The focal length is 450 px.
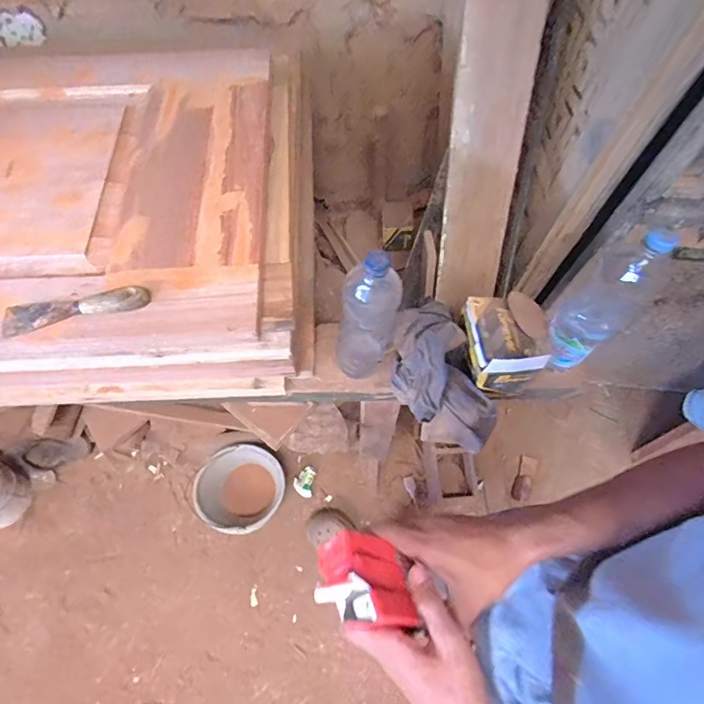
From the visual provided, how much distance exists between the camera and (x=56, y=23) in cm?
113.3

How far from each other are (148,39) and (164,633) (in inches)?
65.10

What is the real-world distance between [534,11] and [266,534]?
4.682 ft

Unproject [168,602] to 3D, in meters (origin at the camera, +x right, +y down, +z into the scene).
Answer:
(-0.551, 0.752, 1.335)

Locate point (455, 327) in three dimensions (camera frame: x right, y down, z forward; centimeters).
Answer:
(17.6, -4.1, 76.3)

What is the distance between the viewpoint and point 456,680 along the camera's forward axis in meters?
0.330

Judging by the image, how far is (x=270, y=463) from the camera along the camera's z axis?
1.383 m

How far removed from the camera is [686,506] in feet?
1.261

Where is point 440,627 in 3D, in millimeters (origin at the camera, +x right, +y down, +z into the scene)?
(68, 213, 347)

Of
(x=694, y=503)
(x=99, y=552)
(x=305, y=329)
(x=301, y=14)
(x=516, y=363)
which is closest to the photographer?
(x=694, y=503)

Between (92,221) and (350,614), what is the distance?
617 mm

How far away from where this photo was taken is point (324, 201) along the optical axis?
5.122 ft

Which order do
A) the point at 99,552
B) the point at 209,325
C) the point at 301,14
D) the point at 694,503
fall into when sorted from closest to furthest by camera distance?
the point at 694,503, the point at 209,325, the point at 301,14, the point at 99,552

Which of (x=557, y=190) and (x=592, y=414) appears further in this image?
(x=592, y=414)

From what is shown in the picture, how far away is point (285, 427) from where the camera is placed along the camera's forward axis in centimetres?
118.5

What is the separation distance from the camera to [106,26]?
114.1 centimetres

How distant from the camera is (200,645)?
1285 millimetres

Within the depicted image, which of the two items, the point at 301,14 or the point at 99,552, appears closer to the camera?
the point at 301,14

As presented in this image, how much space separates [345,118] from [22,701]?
6.279 ft

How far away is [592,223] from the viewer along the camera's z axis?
1028 mm

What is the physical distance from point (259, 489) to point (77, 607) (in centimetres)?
63.7

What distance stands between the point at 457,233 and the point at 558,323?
1.169ft

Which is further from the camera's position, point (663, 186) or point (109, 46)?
point (109, 46)
